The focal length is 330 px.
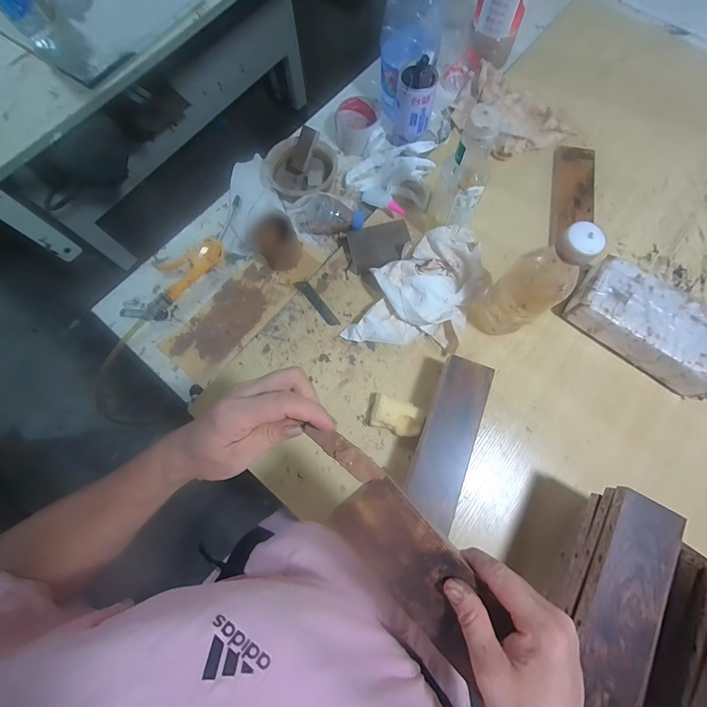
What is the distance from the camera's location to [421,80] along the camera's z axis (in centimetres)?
51.9

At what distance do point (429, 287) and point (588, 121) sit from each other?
53.1cm

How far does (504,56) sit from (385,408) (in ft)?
2.484

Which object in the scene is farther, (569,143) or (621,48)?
(621,48)

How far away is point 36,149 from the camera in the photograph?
2.148 ft

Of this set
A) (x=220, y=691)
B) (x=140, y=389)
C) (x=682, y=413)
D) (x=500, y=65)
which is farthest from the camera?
(x=140, y=389)

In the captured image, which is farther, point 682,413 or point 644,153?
point 644,153

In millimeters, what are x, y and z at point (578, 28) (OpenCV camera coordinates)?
(482, -697, 709)

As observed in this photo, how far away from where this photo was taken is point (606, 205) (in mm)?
592

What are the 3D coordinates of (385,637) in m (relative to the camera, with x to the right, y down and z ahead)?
(0.029, 0.257, 0.299)

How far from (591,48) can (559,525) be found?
36.98 inches

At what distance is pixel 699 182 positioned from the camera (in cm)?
59.0

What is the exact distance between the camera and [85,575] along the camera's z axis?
0.295 metres

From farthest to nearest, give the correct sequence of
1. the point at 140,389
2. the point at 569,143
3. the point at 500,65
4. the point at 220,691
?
the point at 140,389 > the point at 500,65 > the point at 569,143 > the point at 220,691

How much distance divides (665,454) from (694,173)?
51.7cm

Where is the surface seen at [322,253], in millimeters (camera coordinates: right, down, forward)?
(-54, -174, 577)

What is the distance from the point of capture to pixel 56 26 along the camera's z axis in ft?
2.283

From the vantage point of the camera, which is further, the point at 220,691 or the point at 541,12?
the point at 541,12

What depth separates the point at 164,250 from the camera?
22.94 inches

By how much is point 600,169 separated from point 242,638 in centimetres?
84.6

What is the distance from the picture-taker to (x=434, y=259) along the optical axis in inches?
19.13

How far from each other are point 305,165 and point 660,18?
860 mm

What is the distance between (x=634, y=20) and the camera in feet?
2.378
